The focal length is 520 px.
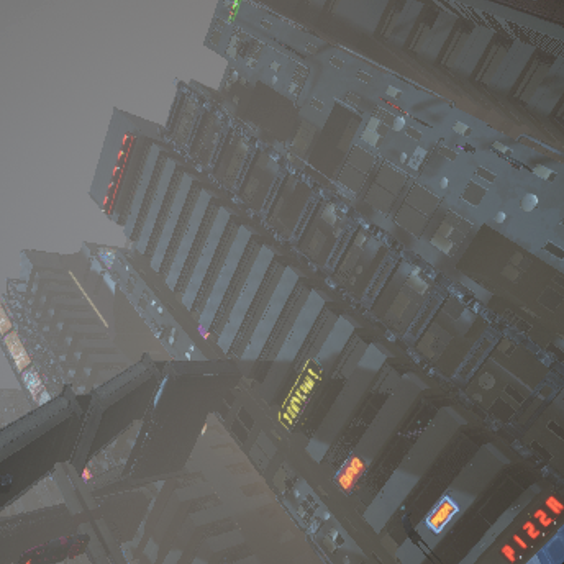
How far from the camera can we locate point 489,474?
25327 mm

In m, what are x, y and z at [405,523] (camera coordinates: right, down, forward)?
(5.48, 10.72, 21.54)

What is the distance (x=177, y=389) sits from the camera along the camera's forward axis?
3756 cm

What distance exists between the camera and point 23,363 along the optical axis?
69.1m

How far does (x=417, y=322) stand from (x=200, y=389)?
1726 cm

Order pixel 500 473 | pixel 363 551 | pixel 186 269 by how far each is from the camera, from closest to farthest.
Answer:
pixel 500 473 → pixel 363 551 → pixel 186 269

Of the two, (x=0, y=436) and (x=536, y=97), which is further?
(x=536, y=97)

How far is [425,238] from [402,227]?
6.54 ft

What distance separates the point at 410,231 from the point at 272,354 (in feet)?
42.4

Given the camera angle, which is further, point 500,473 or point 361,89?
point 361,89

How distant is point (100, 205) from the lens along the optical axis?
2247 inches

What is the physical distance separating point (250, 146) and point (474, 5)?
724 inches

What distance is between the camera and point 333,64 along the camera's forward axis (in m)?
40.2

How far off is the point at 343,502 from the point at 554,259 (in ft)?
69.7

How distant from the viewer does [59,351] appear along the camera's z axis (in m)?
64.6

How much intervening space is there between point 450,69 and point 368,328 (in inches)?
704

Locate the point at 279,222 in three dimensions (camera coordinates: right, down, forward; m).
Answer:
(-0.06, -4.32, 41.83)

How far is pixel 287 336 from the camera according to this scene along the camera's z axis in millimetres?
36598

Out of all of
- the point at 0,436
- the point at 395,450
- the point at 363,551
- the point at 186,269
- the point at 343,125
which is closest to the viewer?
the point at 0,436

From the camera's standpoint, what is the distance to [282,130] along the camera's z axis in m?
47.6

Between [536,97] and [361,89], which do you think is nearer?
[536,97]

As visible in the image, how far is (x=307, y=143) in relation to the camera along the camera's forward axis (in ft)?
136

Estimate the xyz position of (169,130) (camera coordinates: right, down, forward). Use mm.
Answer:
(-9904, -13180, 51081)
